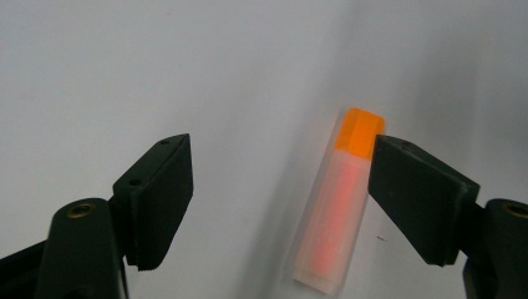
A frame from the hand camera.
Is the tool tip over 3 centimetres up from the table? yes
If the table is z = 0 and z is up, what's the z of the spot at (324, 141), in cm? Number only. 0.0
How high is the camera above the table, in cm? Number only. 16.7
